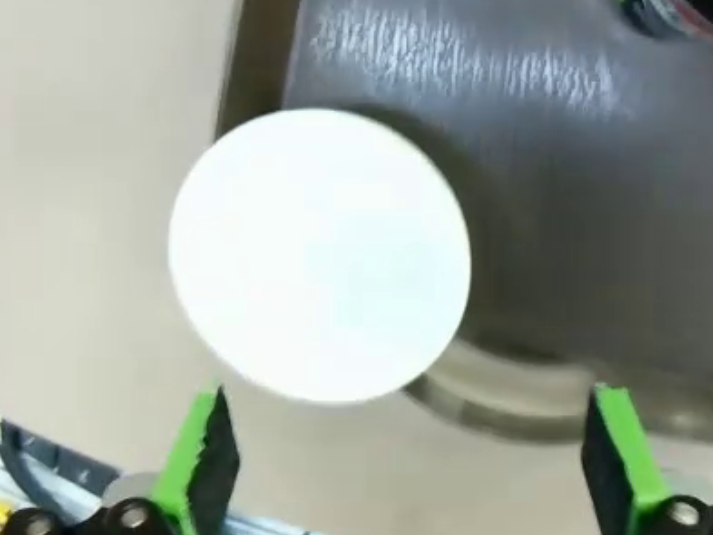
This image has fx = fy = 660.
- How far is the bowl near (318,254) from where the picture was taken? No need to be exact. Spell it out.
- twenty-four centimetres
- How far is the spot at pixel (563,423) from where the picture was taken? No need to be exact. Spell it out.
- twenty-seven centimetres
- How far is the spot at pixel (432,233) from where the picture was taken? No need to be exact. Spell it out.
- twenty-three centimetres
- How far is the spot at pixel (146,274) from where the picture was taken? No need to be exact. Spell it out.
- thirty-two centimetres
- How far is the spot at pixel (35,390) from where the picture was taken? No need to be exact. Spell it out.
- thirty-seven centimetres
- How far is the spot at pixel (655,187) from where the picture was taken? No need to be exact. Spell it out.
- twenty-five centimetres
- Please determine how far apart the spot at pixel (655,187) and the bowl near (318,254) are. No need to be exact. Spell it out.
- fourteen centimetres
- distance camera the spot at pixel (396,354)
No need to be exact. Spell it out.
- twenty-four centimetres
